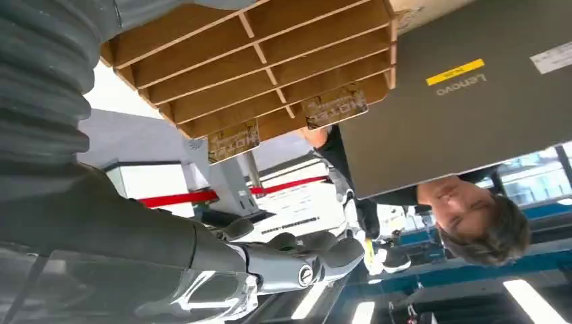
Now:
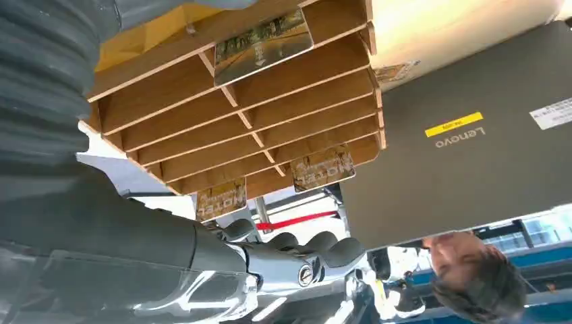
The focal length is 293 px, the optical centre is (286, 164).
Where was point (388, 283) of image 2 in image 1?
[377, 241]
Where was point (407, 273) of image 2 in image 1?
[395, 231]
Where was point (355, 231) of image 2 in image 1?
[357, 178]
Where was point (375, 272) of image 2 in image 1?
[365, 232]
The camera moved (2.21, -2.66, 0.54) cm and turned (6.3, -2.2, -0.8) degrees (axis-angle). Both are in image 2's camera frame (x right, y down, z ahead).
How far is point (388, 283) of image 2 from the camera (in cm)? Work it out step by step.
Same point in image 1: (377, 241)
Lens distortion: small
Without the rotation = (377, 241) rotated by (-6.3, 2.2, 0.8) degrees = (392, 279)
Disparity in x = 392 - 388 = 4 px, too small to triangulate
Depth ≈ 222.3 cm
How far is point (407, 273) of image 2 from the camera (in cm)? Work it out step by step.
Same point in image 1: (395, 231)
Lens distortion: small
Without the rotation = (395, 231) rotated by (-6.3, 2.2, 0.8) degrees = (411, 269)
Disparity in x = 411 - 407 = 4 px, too small to triangulate
Depth ≈ 222.1 cm
